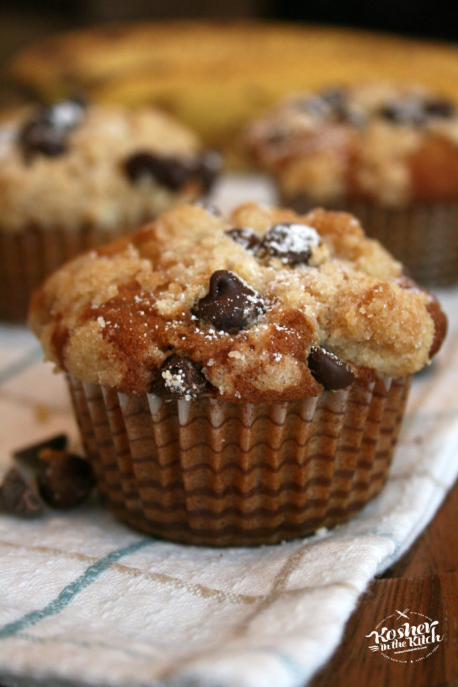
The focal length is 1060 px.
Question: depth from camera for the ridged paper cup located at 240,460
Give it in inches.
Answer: Around 8.0 inches.

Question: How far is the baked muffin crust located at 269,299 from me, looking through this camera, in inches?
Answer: Around 7.9 inches.

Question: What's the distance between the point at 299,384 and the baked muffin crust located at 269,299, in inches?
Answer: Around 0.8 inches.

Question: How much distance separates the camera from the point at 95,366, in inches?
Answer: Around 7.8 inches.

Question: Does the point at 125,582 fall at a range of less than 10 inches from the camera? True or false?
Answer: True.

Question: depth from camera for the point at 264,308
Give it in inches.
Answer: Around 7.8 inches.

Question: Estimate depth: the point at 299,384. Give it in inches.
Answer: Around 7.5 inches.

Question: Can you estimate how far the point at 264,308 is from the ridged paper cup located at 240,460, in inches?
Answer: Around 1.2 inches.

